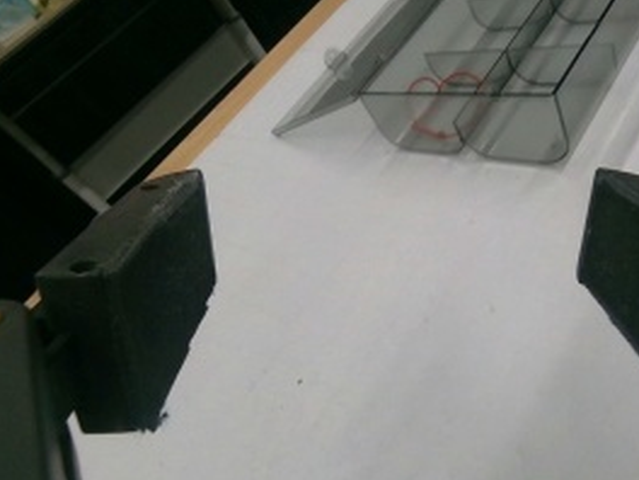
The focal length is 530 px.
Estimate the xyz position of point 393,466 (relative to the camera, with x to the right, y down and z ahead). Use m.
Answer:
(0.028, 0.085, 0.195)

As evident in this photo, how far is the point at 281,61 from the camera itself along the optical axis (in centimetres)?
55.0

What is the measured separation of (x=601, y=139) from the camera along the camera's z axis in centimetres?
24.2

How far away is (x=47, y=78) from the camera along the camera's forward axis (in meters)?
1.590

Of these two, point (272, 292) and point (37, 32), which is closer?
point (272, 292)

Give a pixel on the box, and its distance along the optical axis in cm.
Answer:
(511,61), 29.1 cm

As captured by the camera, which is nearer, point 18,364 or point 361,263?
point 18,364

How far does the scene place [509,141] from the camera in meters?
0.253

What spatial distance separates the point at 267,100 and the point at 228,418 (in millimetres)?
300

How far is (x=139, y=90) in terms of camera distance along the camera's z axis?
5.782 ft

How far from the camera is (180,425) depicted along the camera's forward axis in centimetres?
26.7

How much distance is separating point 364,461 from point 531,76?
0.744ft

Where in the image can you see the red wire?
[439, 110]

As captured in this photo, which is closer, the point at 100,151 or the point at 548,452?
the point at 548,452

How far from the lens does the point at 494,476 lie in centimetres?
17.3

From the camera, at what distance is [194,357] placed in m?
0.295

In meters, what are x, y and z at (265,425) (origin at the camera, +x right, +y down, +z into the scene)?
(-0.024, 0.083, 0.239)

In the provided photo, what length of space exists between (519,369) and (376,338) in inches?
2.65

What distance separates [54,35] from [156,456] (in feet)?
3.860
